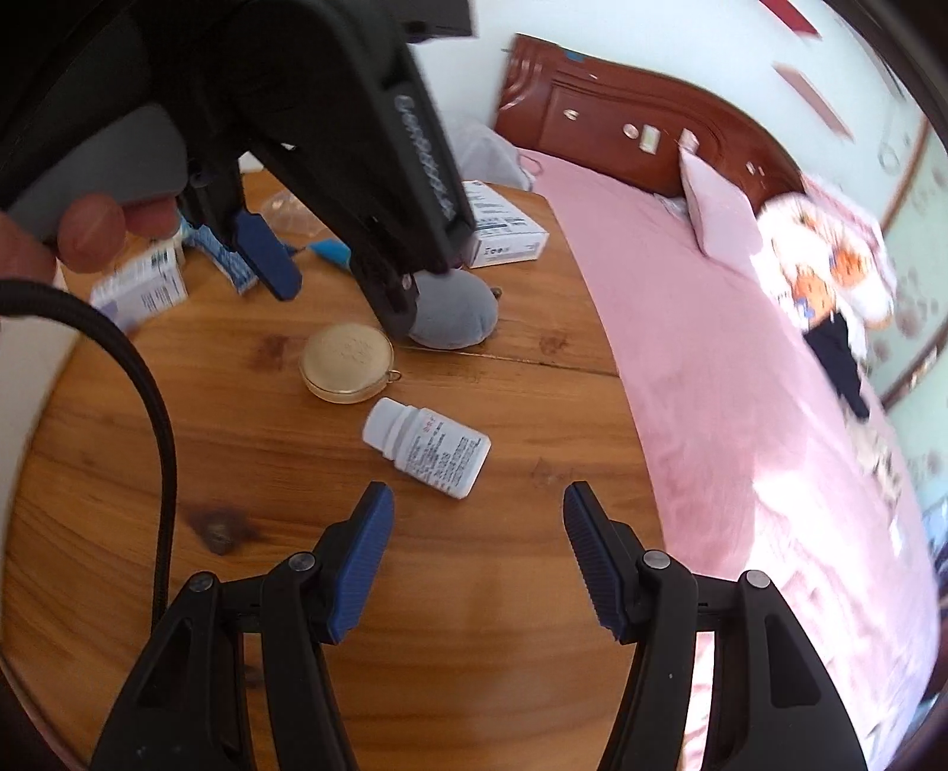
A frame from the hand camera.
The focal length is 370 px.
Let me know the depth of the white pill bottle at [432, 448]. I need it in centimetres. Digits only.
15.5
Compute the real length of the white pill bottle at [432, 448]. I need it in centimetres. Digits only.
5.6
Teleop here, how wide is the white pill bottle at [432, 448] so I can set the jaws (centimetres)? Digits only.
3.0
